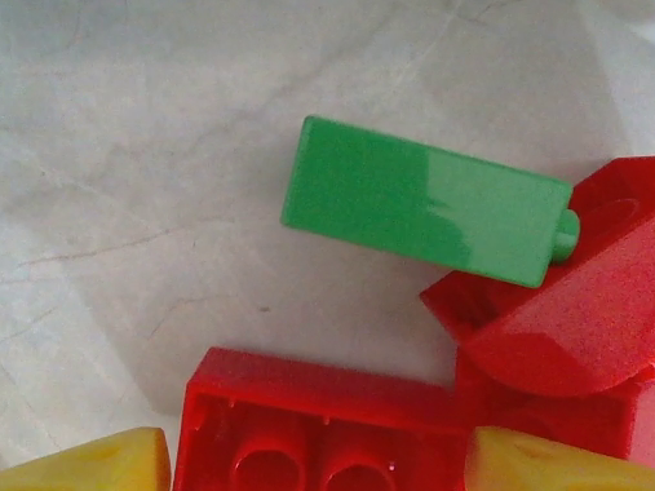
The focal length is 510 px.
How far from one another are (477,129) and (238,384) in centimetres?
6.6

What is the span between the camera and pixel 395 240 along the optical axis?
0.07m

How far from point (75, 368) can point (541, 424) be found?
9.2cm

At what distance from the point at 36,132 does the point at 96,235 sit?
23 mm

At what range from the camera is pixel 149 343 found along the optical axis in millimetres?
104

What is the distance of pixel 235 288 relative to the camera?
4.04 inches

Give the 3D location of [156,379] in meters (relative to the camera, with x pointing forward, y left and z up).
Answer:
(0.105, 0.036, -0.028)

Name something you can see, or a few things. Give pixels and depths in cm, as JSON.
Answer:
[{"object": "red lego", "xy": [314, 461], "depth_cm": 8.9}, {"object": "green lego", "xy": [423, 216], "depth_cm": 7.0}]

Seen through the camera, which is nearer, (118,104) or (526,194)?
(526,194)

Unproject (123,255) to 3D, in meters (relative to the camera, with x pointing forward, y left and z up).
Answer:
(0.101, 0.041, -0.002)

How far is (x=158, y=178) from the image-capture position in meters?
0.10

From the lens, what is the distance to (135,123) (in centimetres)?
9.8

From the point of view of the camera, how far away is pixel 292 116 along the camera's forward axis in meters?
0.10

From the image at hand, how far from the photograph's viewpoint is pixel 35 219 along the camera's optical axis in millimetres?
100

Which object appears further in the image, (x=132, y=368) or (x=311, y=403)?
(x=132, y=368)

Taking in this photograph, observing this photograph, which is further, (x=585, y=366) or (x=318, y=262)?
(x=318, y=262)

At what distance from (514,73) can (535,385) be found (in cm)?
5.9

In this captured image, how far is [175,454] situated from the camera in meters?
0.11
